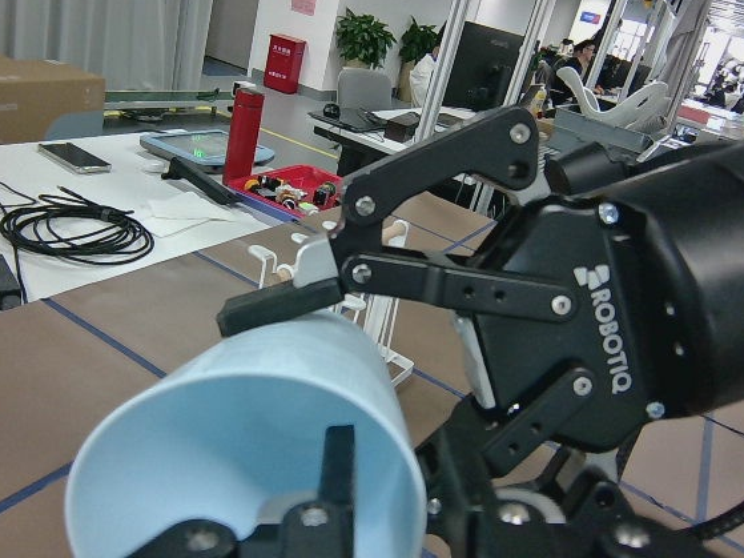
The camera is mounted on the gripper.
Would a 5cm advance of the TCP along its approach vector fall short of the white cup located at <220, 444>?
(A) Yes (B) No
(B) No

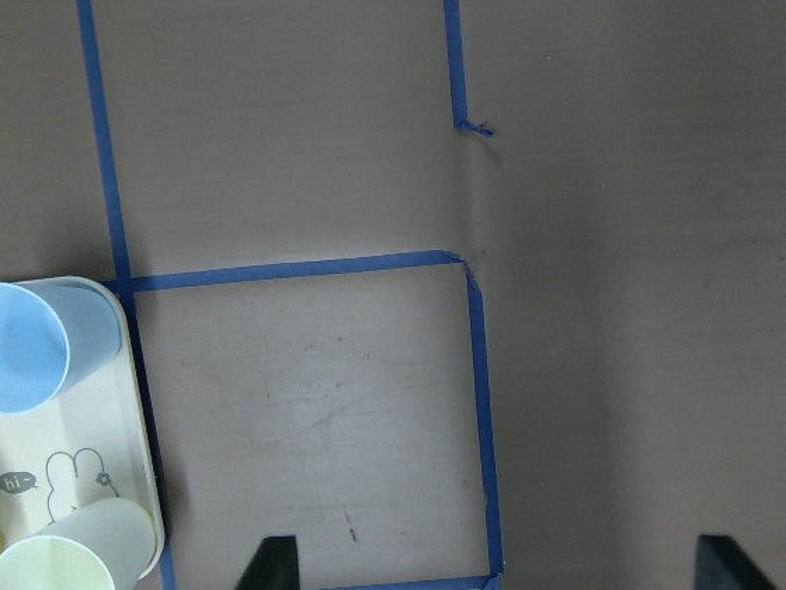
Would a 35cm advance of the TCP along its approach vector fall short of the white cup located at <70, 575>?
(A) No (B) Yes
(A) No

